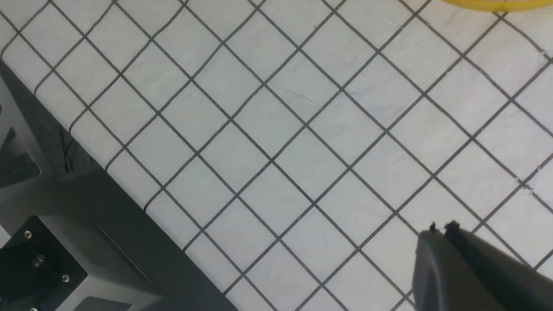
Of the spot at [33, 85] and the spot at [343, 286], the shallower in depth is the spot at [343, 286].
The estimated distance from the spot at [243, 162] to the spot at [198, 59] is 96 mm.
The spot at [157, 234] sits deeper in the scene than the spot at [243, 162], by 125 mm.
